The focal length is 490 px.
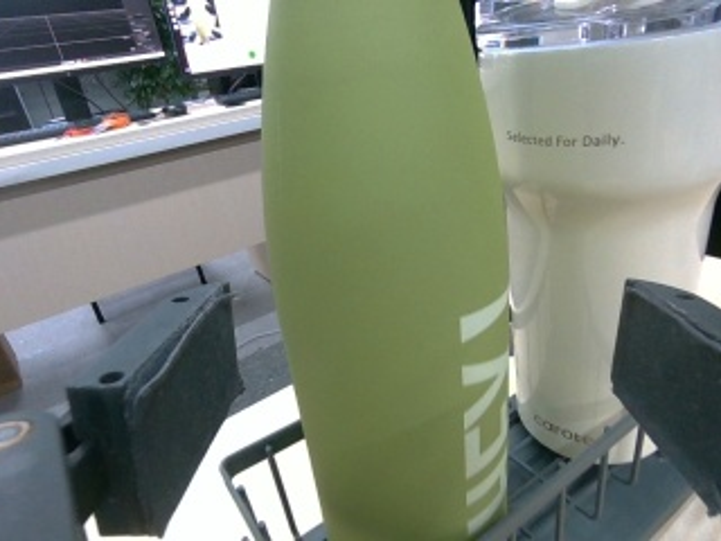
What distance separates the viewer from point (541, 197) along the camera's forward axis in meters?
0.180

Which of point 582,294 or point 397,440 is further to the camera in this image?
point 582,294

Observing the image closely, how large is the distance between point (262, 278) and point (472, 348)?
2.042 meters

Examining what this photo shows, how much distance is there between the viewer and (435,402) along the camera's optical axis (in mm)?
127

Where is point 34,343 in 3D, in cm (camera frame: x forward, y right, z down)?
(189.6, -122.2, 27.6)

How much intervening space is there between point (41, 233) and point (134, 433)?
141.8cm

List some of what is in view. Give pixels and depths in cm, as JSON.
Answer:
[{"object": "tumbler", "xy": [611, 226], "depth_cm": 17.4}, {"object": "green bottle", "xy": [384, 258], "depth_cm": 11.1}]

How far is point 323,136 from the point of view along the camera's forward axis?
0.105 meters

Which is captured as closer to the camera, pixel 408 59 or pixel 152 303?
pixel 408 59

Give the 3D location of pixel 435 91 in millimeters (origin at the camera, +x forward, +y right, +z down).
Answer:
(104, 16, -38)

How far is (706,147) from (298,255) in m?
0.138

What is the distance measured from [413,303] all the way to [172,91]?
3782 mm

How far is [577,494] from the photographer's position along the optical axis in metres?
0.248

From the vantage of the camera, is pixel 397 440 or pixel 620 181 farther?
pixel 620 181

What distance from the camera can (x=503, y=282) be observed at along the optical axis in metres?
0.131

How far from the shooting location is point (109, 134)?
1.287 m

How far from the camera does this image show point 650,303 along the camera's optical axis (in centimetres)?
8.5

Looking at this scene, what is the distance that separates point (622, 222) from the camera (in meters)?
0.172
